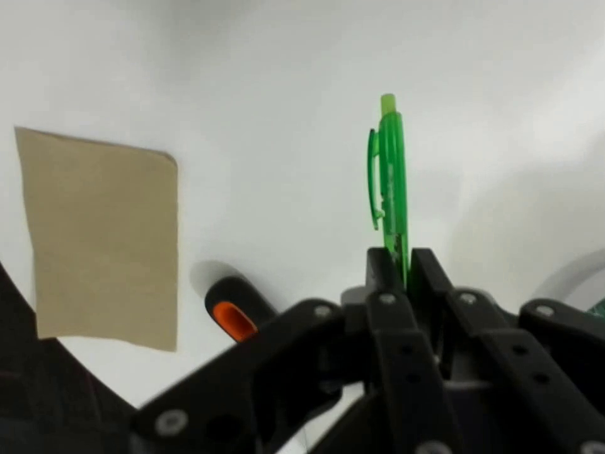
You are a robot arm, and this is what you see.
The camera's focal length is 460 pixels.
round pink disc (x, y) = Not in this picture
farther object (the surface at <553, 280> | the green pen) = surface at <553, 280>
